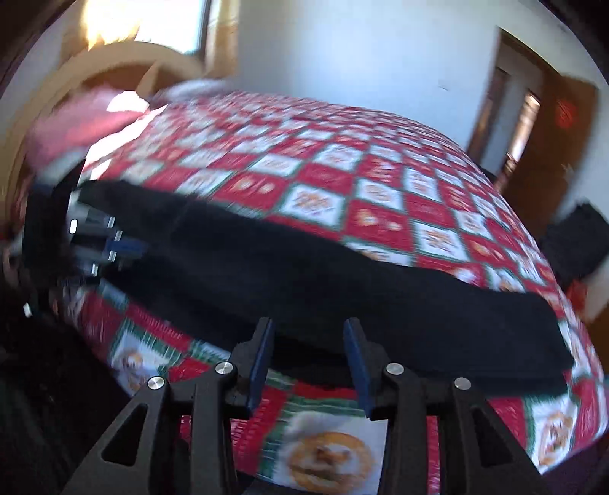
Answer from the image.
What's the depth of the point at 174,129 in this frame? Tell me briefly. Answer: The depth is 57 centimetres.
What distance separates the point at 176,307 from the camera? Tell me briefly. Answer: Close to 19 centimetres.
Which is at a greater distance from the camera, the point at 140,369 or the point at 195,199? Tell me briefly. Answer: The point at 195,199, by depth.
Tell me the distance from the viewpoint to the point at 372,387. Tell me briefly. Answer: Around 7 centimetres.
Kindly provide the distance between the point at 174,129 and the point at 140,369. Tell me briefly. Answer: About 71 centimetres.
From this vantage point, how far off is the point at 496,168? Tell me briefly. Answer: About 288 centimetres.
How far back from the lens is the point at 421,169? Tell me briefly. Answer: Close to 52 centimetres.
